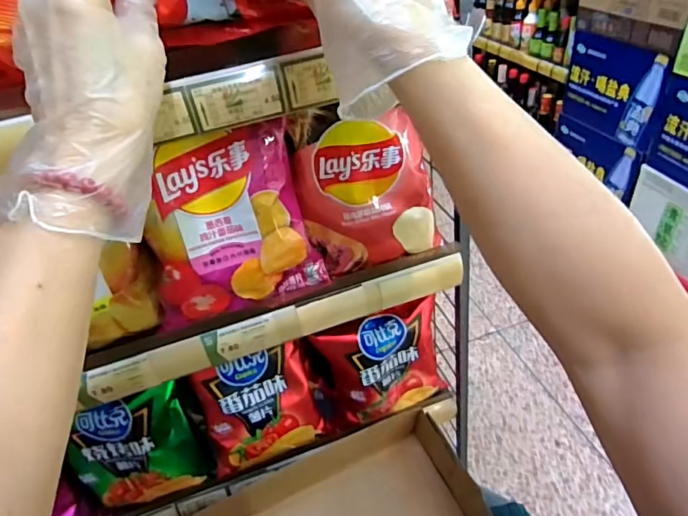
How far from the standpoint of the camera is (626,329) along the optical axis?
244mm

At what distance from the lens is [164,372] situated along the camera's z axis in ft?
1.513

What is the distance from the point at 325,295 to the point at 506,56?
159.5 cm

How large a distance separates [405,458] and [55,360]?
45.9cm

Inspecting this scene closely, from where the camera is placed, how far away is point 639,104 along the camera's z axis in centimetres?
121.9

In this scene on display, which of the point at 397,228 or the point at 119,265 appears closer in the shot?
the point at 119,265

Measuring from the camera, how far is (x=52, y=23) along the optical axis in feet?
0.749

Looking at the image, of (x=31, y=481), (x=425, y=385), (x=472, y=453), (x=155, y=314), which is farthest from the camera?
(x=472, y=453)

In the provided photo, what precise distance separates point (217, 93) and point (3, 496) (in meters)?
0.257

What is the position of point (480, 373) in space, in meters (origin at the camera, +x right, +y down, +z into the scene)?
(0.340, 0.288, 1.217)

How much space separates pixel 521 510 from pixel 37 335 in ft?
1.823

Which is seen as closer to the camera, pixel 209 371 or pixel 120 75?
pixel 120 75

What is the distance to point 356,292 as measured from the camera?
0.492 meters

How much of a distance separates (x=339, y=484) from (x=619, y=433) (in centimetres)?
37.7

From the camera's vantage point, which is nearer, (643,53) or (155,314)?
(155,314)

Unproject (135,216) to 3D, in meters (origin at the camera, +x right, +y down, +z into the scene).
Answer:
(-0.109, -0.022, 0.256)

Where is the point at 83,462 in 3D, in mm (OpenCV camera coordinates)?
(-293, 230, 550)

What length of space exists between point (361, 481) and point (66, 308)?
0.428 metres

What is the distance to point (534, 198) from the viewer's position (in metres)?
0.238

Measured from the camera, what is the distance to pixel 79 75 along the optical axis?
234mm

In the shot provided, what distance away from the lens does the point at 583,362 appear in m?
0.263

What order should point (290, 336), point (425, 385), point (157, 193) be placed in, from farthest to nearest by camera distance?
point (425, 385)
point (290, 336)
point (157, 193)

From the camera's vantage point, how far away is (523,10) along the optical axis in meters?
1.641
